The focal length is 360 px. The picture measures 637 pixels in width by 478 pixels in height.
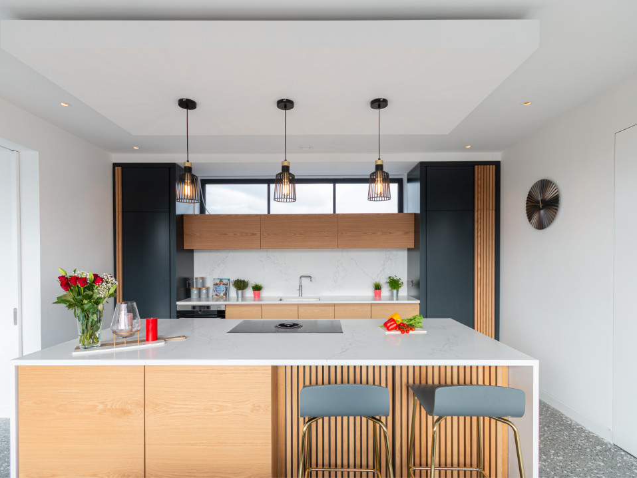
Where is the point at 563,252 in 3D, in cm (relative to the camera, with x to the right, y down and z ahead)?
(212, 12, 310)

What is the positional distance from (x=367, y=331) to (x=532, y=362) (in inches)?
37.9

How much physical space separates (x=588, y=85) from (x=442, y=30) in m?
1.61

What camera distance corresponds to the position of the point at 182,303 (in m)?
4.17

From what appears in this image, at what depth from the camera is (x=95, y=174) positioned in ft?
12.8

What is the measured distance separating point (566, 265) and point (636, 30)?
5.97 ft

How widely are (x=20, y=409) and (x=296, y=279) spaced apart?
3.19 metres

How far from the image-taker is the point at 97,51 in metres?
1.64

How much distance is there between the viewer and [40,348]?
3055 millimetres

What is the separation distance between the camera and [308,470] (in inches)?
77.8

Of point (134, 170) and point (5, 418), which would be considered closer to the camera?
point (5, 418)

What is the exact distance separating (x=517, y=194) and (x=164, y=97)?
3507mm

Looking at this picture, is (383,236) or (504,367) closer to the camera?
(504,367)

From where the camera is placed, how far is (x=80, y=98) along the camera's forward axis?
83.4 inches

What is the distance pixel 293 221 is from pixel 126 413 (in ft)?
9.43

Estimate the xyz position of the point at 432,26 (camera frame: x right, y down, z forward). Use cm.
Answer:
(52, -97, 163)

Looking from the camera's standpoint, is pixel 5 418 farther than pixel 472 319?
No

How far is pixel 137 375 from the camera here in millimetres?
1831

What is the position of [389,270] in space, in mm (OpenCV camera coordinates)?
(942, 420, 4732)

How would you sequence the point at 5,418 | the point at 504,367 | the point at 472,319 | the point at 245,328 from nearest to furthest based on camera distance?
the point at 504,367, the point at 245,328, the point at 5,418, the point at 472,319

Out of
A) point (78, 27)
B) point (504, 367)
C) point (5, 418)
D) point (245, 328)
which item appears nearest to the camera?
point (78, 27)

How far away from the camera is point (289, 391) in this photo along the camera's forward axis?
6.78 ft

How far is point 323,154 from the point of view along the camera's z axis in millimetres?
4242
